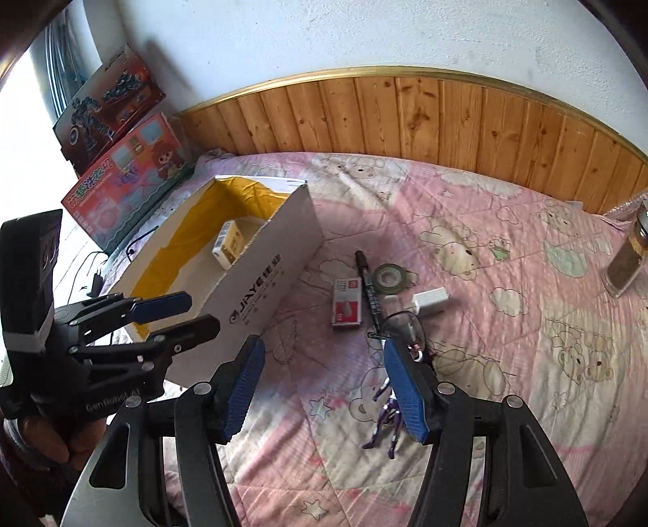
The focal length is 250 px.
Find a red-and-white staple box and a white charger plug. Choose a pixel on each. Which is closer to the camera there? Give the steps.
Red-and-white staple box: at (346, 302), depth ≈ 32.0 cm
White charger plug: at (431, 300), depth ≈ 28.2 cm
Compare the depths: 28.2 < 32.0
Answer: white charger plug
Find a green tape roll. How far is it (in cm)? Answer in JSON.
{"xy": [390, 278], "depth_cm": 34.1}
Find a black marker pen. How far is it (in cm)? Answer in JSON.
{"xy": [371, 290], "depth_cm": 32.9}
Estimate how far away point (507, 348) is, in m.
0.243
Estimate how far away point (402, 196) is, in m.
0.445
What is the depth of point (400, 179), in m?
0.480
